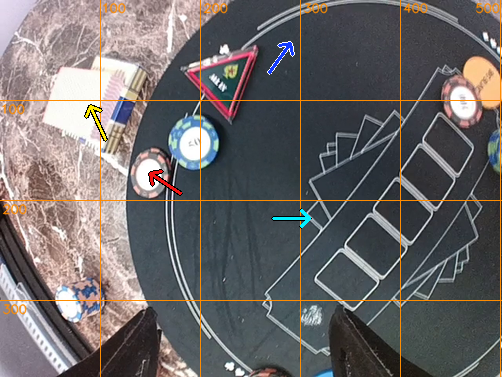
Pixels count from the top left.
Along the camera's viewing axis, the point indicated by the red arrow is 22.4cm out.
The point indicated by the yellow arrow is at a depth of 20.9cm.
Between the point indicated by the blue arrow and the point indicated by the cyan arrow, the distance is 14.7cm.
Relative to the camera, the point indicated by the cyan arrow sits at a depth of 20.2cm.
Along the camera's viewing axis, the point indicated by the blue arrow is 20.5cm out.
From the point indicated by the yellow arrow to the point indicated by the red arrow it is 8.7cm.
